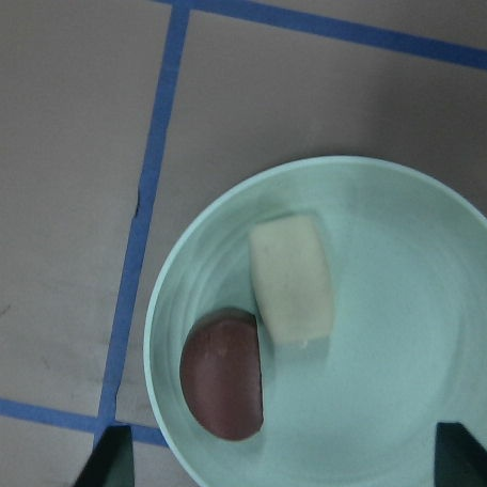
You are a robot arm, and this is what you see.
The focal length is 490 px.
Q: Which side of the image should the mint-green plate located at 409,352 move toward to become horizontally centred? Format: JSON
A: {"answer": "left"}
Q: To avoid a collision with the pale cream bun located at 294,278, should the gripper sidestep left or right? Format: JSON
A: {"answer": "left"}
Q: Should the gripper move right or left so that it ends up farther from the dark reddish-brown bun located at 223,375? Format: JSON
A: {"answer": "right"}
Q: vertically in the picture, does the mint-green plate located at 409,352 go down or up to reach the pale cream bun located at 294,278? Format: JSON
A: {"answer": "up"}
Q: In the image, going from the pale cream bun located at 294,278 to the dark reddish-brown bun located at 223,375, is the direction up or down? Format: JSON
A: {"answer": "down"}
